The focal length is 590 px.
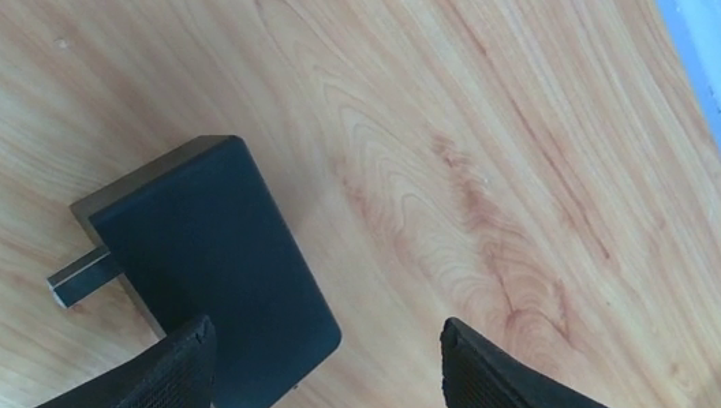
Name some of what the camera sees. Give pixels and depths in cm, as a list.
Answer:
- tabletop (500, 115): 24.1 cm
- black plug adapter (205, 253): 14.7 cm

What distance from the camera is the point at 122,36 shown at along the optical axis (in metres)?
0.161

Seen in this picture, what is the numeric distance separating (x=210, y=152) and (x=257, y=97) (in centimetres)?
4.1

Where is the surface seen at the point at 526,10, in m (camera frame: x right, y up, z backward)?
(0.064, 0.075, -0.242)

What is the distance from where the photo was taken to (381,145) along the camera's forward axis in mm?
211

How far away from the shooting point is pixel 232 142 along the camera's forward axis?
151 mm

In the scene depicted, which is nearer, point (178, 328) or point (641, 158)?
point (178, 328)

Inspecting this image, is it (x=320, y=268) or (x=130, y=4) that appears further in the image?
(x=320, y=268)

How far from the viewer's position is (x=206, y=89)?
175 mm

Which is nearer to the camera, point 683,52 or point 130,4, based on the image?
point 130,4

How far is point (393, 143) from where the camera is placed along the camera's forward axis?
21.4 centimetres

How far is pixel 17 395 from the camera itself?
0.153 metres

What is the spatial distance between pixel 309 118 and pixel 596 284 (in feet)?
0.567

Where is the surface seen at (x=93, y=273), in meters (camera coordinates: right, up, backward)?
(-0.065, -0.017, -0.139)

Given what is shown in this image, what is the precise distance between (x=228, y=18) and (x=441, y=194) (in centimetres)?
10.1

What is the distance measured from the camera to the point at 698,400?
0.356 metres

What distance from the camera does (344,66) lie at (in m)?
0.200

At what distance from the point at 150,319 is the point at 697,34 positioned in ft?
1.000
